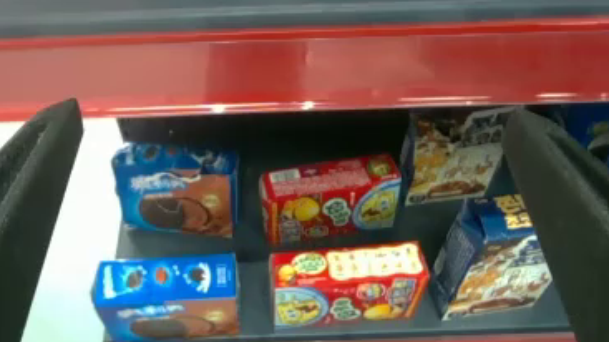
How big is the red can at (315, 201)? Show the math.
Physical span ≈ 15.3 cm
Endpoints: (262, 210), (400, 188)
Span in the image = sqrt((400 - 262)^2 + (210 - 188)^2) = 140 px
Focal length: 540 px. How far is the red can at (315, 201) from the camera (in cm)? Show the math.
Depth = focal length * physical span / span in the image = 540 * 15.3 / 140 = 59.0 cm
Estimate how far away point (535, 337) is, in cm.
55.2
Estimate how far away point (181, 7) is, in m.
0.249
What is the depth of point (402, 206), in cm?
65.9
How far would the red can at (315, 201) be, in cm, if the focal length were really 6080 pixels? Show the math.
Depth = focal length * physical span / span in the image = 6080 * 15.3 / 140 = 664.5 cm
